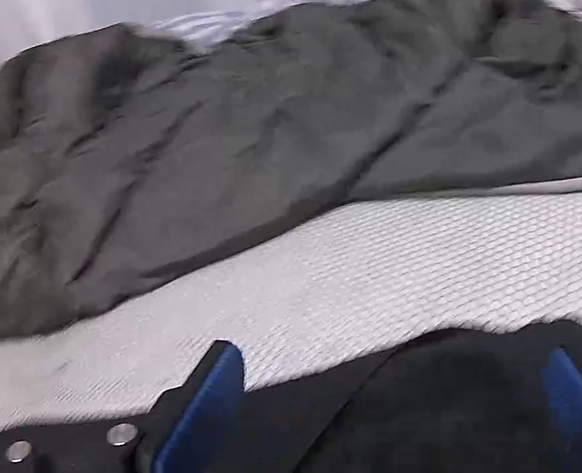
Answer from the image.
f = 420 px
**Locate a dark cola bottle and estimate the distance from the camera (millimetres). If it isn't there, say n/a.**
n/a

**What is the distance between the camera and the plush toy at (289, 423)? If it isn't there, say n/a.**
n/a

